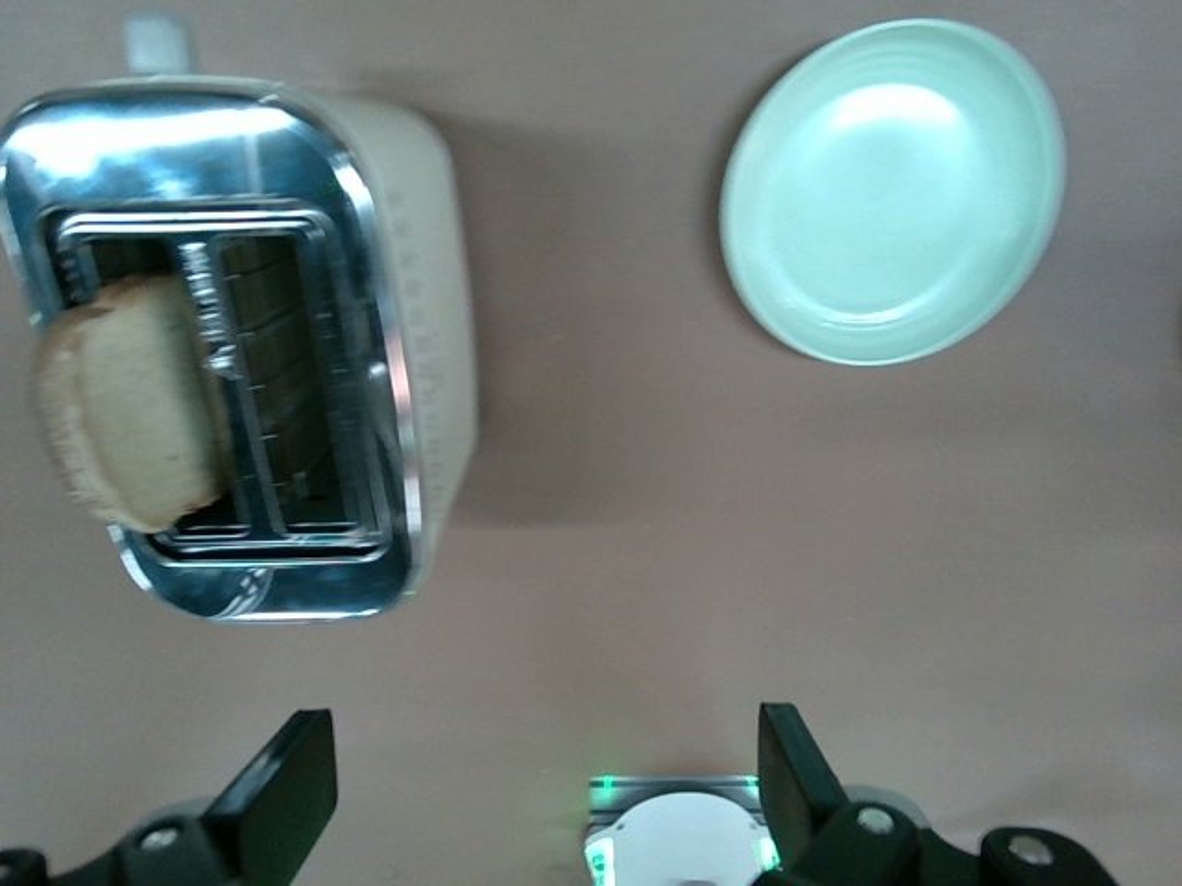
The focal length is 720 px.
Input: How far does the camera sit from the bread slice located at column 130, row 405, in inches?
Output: about 11.3 in
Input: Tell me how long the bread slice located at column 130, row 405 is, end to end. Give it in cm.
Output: about 9.9 cm
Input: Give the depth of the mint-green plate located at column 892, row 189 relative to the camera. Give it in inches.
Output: about 17.4 in
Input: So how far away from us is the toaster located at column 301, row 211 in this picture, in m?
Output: about 0.277 m
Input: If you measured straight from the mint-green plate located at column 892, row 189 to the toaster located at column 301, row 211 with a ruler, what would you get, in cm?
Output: about 34.8 cm
